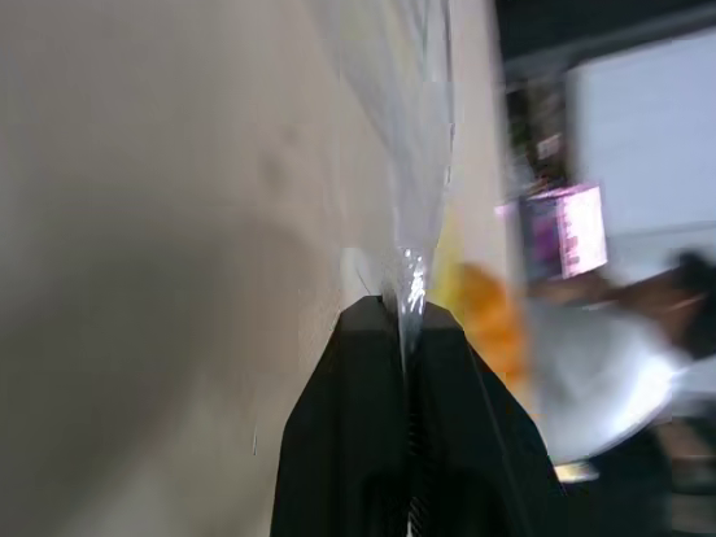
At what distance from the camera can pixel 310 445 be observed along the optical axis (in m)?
0.064

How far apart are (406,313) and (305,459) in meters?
0.031

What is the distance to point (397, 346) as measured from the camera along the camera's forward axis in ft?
0.257

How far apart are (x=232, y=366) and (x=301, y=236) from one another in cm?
4.5

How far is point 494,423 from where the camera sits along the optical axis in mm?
66

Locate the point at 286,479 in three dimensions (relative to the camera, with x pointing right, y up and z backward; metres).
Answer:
(-0.009, -0.025, -0.062)

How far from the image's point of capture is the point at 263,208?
124 millimetres

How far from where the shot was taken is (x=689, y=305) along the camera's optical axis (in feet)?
3.287

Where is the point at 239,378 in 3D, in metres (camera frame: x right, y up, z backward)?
(-0.024, -0.023, -0.106)

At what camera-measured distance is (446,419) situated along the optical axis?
2.56 inches

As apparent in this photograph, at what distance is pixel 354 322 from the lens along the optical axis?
81 millimetres

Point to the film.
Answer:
(426, 114)

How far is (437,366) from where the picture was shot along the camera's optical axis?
0.072 metres
